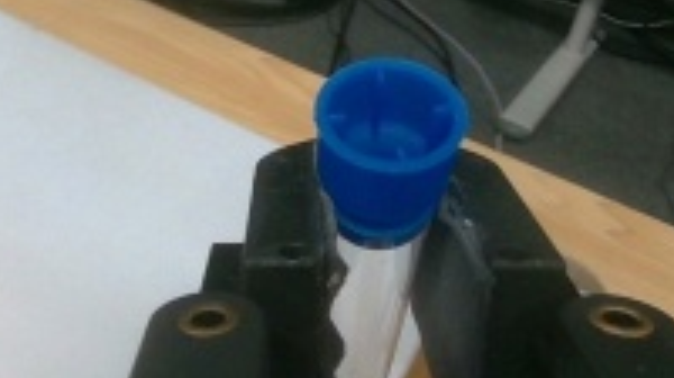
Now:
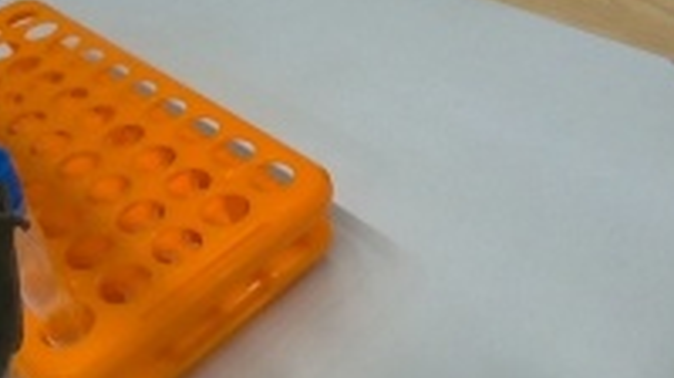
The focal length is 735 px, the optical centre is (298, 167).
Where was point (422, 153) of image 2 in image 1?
[29, 255]
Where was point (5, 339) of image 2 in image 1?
on the gripper
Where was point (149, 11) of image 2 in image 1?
out of view
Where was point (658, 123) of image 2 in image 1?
hidden
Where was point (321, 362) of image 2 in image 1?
out of view
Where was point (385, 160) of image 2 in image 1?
out of view
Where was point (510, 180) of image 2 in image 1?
[113, 285]
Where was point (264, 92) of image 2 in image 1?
out of view
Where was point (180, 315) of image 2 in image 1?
out of view
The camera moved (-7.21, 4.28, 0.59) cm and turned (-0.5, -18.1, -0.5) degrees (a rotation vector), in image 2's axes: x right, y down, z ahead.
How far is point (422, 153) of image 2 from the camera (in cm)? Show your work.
Same point in image 1: (29, 255)
Lens distortion: small
Without the rotation = (29, 255) rotated by (0.5, 18.1, 0.5) degrees = (272, 242)
Disparity in x = 272 - 422 = -150 px
Pixels from centre = 272 - 298 = -26 px
Depth = (focal length * move right - pixels from centre * move ahead) / disparity = (735 * (-7.21) - (-26) * 0.59) / (-150) = (-5299.35 - (-15.34)) / (-150) = -5284.01 / (-150) = 35.2 cm
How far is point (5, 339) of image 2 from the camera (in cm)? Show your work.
Same point in image 1: it moves with the camera, so can't triangulate
Depth: about 8.2 cm
